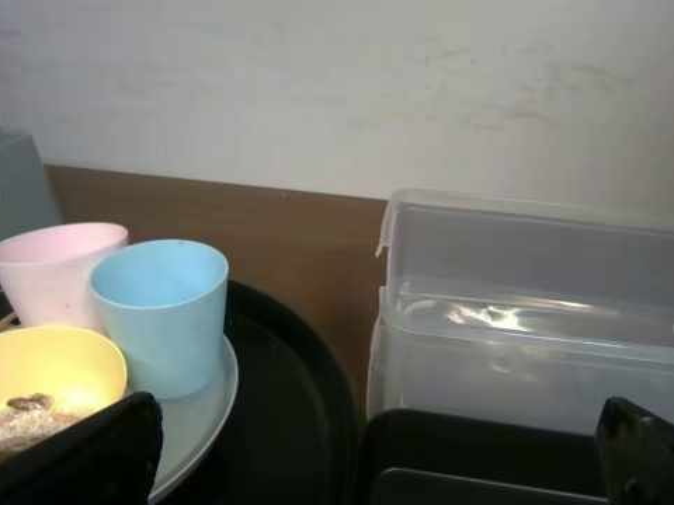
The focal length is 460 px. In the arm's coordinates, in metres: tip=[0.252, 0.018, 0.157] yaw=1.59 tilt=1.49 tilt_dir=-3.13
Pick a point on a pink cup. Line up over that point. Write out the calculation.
Pink cup: at (38, 268)
Spot straight below the gripper: below the picture
Gap right in the picture ≈ -0.189 m
Gap up in the picture ≈ 0.154 m
Picture right, in the arm's axes = (cos(yaw), sin(yaw)) = (cos(1.59), sin(1.59)) = (-0.019, 1.000)
Picture up, in the arm's axes = (-sin(yaw), cos(yaw)) = (-1.000, -0.019)
Move = gap right · picture right + gap up · picture up = -0.189 · (-0.019, 1.000) + 0.154 · (-1.000, -0.019) = (-0.150, -0.192) m
Goal = tip + move = (0.252, 0.018) + (-0.150, -0.192) = (0.102, -0.174) m
Distance to move = √((-0.150)² + (-0.192)²) = 0.244 m
Lined up before the move (within 0.02 m)? 0.244 ≥ 0.02, so no
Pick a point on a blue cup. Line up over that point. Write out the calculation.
Blue cup: at (160, 281)
Spot straight below the gripper: below the picture
Gap right in the picture ≈ -0.135 m
Gap up in the picture ≈ 0.184 m
Picture right, in the arm's axes = (cos(yaw), sin(yaw)) = (cos(1.59), sin(1.59)) = (-0.019, 1.000)
Picture up, in the arm's axes = (-sin(yaw), cos(yaw)) = (-1.000, -0.019)
Move = gap right · picture right + gap up · picture up = -0.135 · (-0.019, 1.000) + 0.184 · (-1.000, -0.019) = (-0.181, -0.138) m
Goal = tip + move = (0.252, 0.018) + (-0.181, -0.138) = (0.071, -0.120) m
Distance to move = √((-0.181)² + (-0.138)²) = 0.228 m
Lined up before the move (within 0.02 m)? 0.228 ≥ 0.02, so no
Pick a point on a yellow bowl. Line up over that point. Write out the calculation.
Yellow bowl: at (61, 362)
Spot straight below the gripper: below the picture
Gap right in the picture ≈ -0.181 m
Gap up in the picture ≈ 0.139 m
Picture right, in the arm's axes = (cos(yaw), sin(yaw)) = (cos(1.59), sin(1.59)) = (-0.019, 1.000)
Picture up, in the arm's axes = (-sin(yaw), cos(yaw)) = (-1.000, -0.019)
Move = gap right · picture right + gap up · picture up = -0.181 · (-0.019, 1.000) + 0.139 · (-1.000, -0.019) = (-0.136, -0.184) m
Goal = tip + move = (0.252, 0.018) + (-0.136, -0.184) = (0.116, -0.166) m
Distance to move = √((-0.136)² + (-0.184)²) = 0.229 m
Lined up before the move (within 0.02 m)? 0.229 ≥ 0.02, so no
